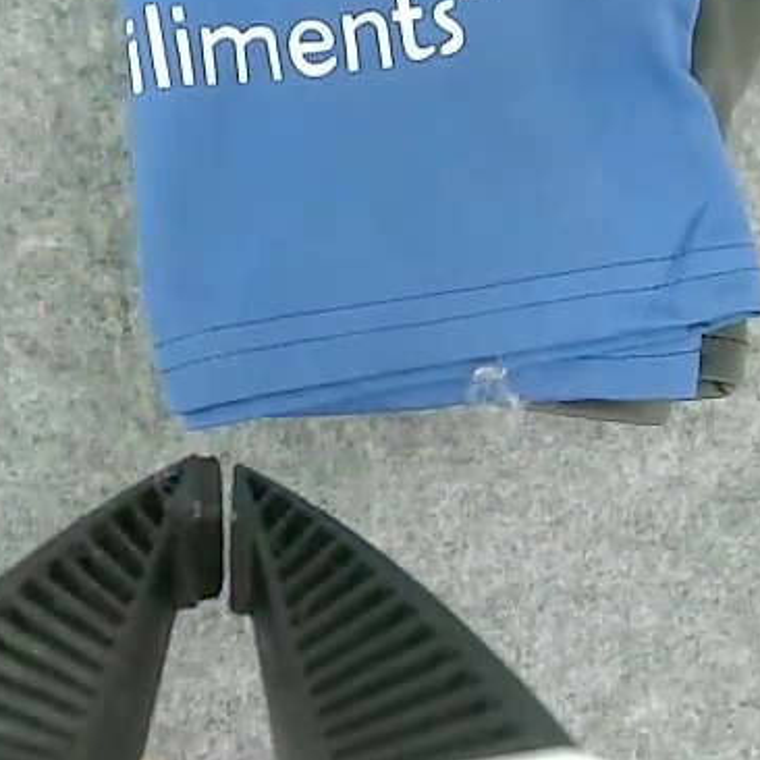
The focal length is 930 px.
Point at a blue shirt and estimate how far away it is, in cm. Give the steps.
Position in the image: (432, 167)
Endpoints: (131, 134), (707, 99)
Size in pixels = sqrt((707 - 131)^2 + (134 - 99)^2) = 577 px
Actual size: about 14.1 cm
Depth = focal length * actual size / size in pixels = 930 * 14.1 / 577 = 22.7 cm
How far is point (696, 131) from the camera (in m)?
0.232
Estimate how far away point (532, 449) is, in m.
0.286
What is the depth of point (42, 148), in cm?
24.7
